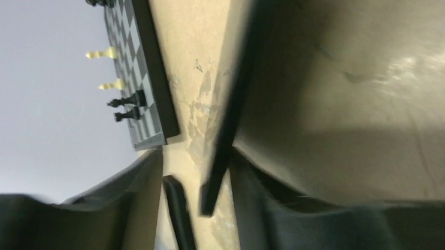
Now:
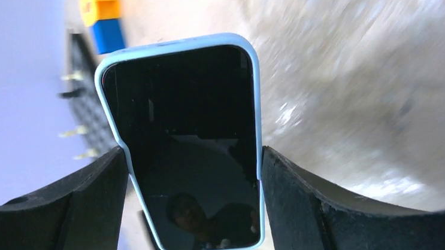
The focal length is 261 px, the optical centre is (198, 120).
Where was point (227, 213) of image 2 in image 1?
out of view
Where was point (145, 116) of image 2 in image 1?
out of view
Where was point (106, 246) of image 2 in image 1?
on the gripper
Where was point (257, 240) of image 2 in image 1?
out of view
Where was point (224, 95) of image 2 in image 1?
out of view
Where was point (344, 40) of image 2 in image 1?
out of view
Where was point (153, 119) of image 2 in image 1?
moved
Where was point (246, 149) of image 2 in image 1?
moved
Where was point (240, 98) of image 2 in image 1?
out of view
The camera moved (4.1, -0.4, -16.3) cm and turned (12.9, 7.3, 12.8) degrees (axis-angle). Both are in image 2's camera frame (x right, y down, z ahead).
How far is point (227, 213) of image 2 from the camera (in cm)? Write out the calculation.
Match in image 1: out of view, so can't triangulate
Depth ≈ 16.0 cm
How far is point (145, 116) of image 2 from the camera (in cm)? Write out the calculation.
Match in image 1: out of view, so can't triangulate
Depth ≈ 12.7 cm
